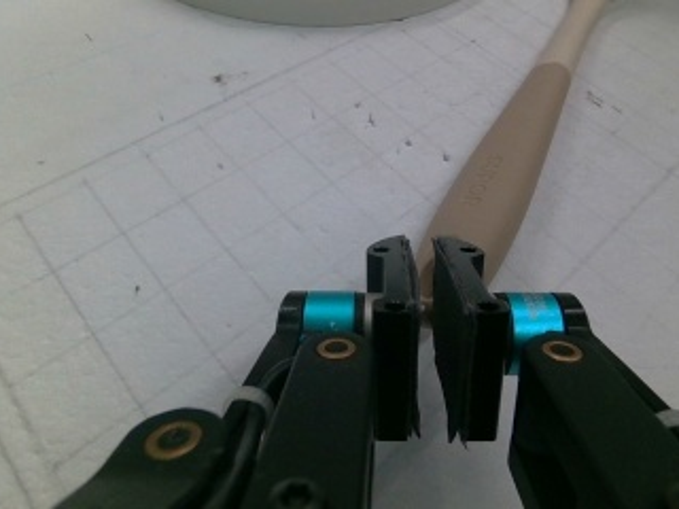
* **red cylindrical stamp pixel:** Red cylindrical stamp not found
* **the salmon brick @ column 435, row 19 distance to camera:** Salmon brick not visible
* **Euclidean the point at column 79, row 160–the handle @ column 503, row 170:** 0.133 metres
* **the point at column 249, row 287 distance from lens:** 0.129 metres
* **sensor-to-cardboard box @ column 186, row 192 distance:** Not in frame
